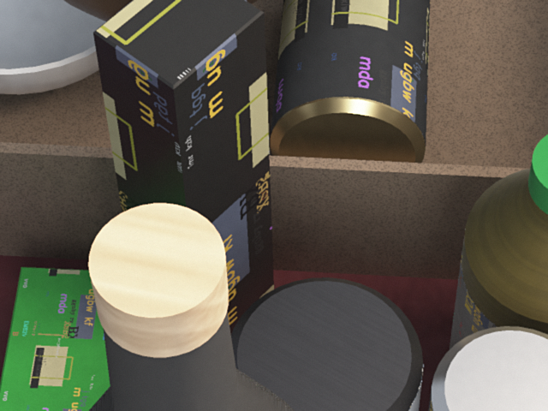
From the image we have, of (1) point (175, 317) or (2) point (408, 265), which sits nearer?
(1) point (175, 317)

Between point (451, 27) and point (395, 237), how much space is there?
143 mm

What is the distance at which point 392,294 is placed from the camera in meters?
0.721

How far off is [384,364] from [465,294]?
0.067 meters

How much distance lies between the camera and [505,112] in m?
0.772

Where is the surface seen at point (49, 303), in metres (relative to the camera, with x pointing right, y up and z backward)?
(-0.089, -0.039, -0.674)

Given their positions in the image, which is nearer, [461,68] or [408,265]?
[408,265]

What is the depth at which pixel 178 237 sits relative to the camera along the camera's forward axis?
0.375 metres

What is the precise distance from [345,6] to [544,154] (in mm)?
180

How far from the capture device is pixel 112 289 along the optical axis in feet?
1.207

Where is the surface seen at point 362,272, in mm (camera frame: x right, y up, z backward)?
(38, -29, -725)

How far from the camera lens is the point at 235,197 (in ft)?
2.028

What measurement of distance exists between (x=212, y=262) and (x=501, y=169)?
12.25 inches

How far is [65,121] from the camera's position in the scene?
774 mm

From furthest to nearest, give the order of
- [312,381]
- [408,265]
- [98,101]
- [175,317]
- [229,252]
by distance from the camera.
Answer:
[98,101]
[408,265]
[229,252]
[312,381]
[175,317]

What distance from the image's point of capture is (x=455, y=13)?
2.647 ft

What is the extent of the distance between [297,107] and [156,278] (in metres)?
0.339

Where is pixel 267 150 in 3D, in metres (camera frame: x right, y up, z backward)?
(-0.002, 0.020, -0.617)

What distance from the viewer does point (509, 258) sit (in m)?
0.585

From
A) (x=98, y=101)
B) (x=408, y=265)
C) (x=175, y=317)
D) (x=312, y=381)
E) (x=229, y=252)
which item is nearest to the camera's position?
(x=175, y=317)

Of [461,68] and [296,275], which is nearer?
[296,275]

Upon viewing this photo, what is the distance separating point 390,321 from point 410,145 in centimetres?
15.4

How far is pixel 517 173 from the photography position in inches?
24.09
